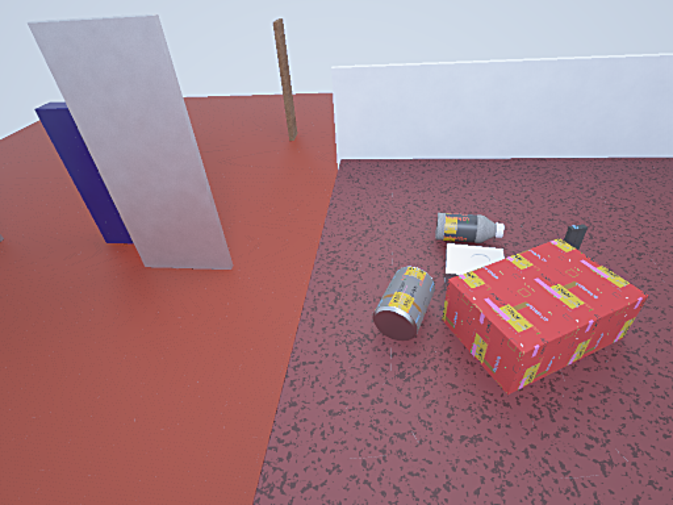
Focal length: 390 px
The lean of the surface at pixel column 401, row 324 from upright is 1 degree.
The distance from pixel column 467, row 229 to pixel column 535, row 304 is 0.266 m.
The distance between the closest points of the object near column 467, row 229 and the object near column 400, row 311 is 0.165 m.
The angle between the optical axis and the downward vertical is 52 degrees.
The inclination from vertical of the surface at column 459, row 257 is 90 degrees.
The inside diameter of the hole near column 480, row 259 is 0.034 m.
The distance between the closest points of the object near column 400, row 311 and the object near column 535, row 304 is 0.023 m.
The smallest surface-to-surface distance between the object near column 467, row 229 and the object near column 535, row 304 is 0.114 m.
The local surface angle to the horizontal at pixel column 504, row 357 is 90 degrees.
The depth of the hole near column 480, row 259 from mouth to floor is 0.003 m.
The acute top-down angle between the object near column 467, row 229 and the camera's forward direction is 75 degrees.
